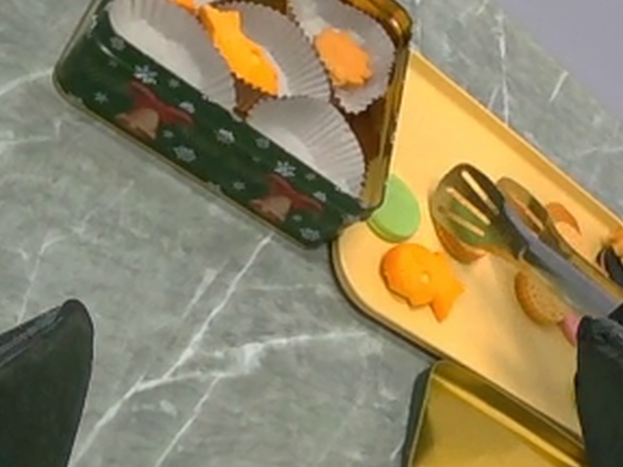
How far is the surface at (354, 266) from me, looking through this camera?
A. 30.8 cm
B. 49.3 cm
B
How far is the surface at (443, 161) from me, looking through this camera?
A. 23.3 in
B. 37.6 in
A
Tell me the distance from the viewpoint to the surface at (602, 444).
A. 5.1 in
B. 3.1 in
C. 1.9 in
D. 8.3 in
A
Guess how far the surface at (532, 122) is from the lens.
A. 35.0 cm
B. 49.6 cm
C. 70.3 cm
C
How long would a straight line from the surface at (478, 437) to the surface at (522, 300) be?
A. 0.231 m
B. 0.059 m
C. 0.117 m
C
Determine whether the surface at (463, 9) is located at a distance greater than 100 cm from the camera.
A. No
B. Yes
A
